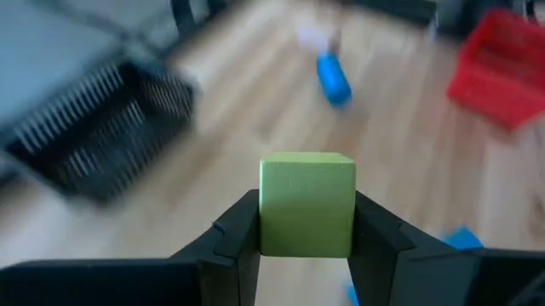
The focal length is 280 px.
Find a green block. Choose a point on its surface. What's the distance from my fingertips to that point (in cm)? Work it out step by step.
Where the fingertips would meet: pixel (300, 203), depth ≈ 11.0 cm
Green block: pixel (307, 179), depth ≈ 8.4 cm
Ahead = object depth − fingertip depth = 8.4 − 11.0 = -2.6 cm
Right of the fingertips ≈ 0.0 cm
Down from the fingertips ≈ -1.2 cm
Distance = √(ahead² + right² + down²) = √((-2.6)² + 0.0² + (-1.2)²) = 2.9 cm
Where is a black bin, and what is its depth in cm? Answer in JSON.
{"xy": [86, 140], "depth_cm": 29.3}
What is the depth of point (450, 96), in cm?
36.0
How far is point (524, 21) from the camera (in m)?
0.369
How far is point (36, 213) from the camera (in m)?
0.261
